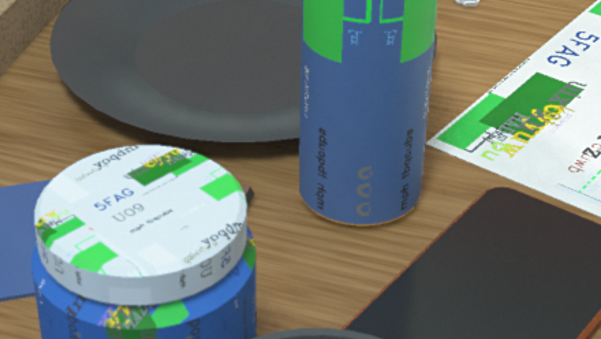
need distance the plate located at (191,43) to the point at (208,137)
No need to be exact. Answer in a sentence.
The direct distance between the plate located at (191,43) and the point at (208,137) works out to 10 cm.

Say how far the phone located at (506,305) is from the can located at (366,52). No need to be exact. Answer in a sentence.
A string stretched from the phone located at (506,305) to the can located at (366,52) would measure 11 cm.

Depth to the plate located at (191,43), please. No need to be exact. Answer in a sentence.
The z-distance from the camera to the plate located at (191,43) is 68 cm.

